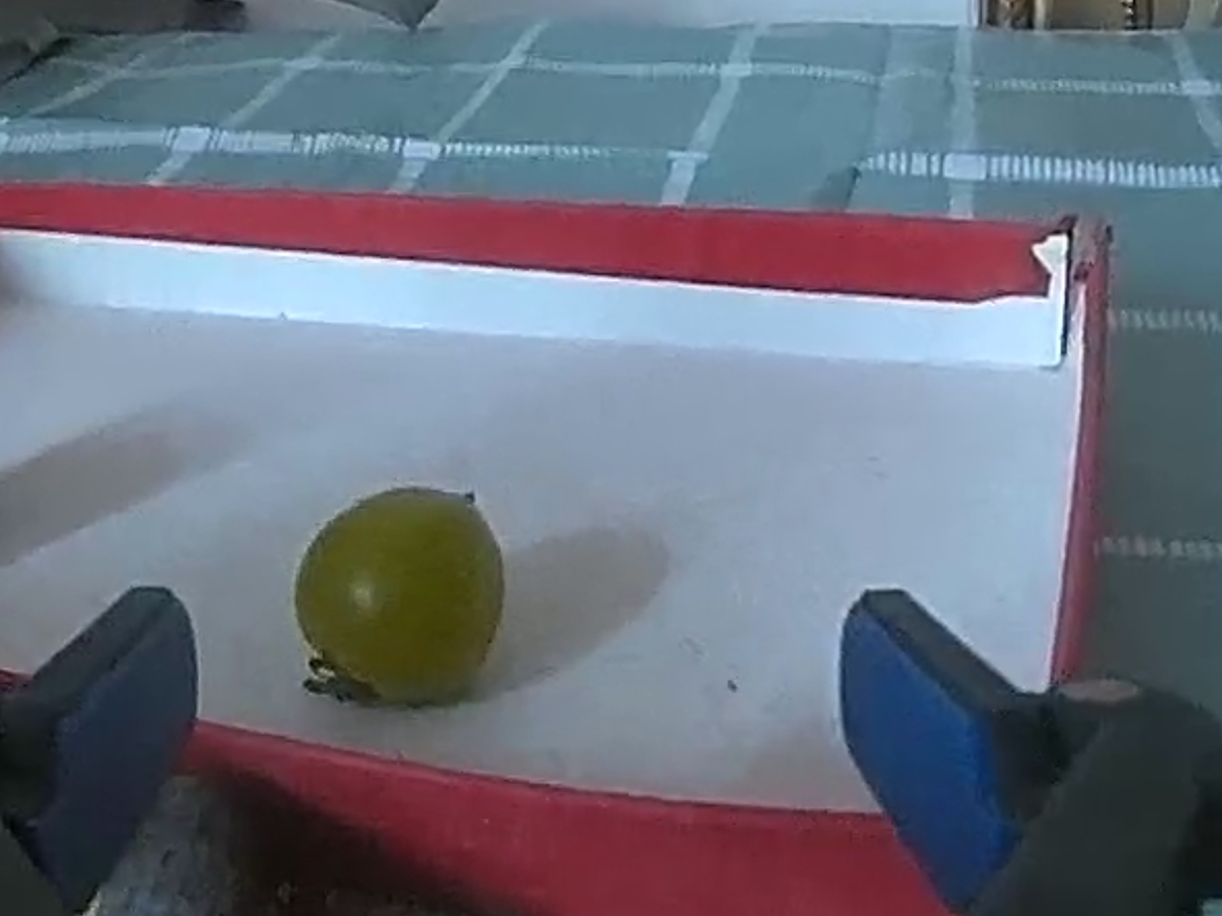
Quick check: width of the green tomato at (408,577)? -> 3.5 cm.
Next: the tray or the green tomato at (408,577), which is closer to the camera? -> The green tomato.
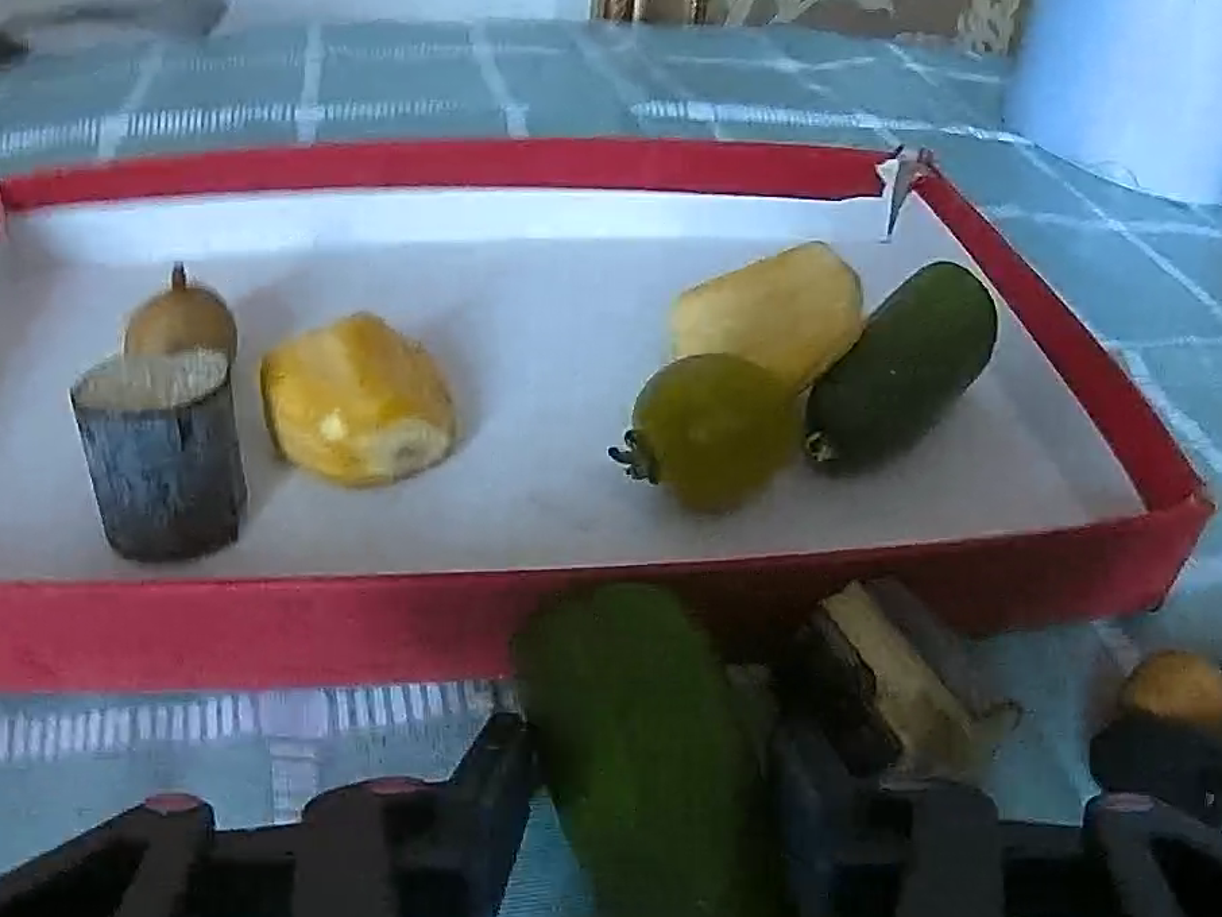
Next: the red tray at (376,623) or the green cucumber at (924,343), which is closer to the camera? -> The red tray.
